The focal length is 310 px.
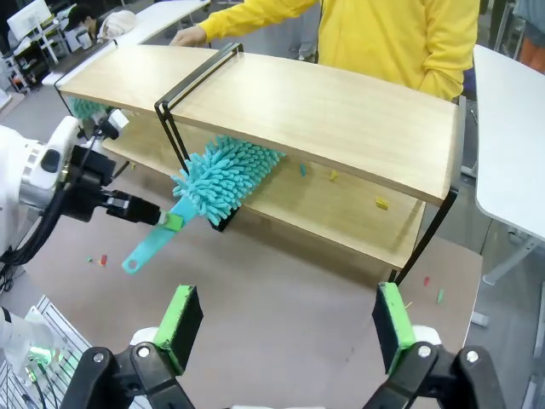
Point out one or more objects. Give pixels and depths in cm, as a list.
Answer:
- top board (314, 112): 40.1 cm

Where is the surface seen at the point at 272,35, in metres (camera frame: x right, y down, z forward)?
(-0.011, -1.702, 2.657)

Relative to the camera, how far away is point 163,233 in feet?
1.38

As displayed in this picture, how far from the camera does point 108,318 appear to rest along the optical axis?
605 millimetres

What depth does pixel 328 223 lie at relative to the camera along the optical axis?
1.661 ft

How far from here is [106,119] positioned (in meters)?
0.34

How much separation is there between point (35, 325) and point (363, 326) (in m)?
0.90

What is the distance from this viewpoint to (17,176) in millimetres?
271

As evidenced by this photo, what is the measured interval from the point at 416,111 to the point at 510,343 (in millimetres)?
1492

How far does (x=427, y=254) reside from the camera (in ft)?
2.05

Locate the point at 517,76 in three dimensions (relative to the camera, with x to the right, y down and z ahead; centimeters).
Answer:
(118.4, -65.1, 104.3)

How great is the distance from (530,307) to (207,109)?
6.018 feet

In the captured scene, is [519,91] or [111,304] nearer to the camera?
[111,304]

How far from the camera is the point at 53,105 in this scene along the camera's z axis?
2816 mm

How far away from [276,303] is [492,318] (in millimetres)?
1328

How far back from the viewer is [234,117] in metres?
0.41

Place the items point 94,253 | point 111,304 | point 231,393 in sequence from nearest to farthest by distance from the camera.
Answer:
point 231,393 < point 111,304 < point 94,253

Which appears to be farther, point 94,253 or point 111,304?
point 94,253
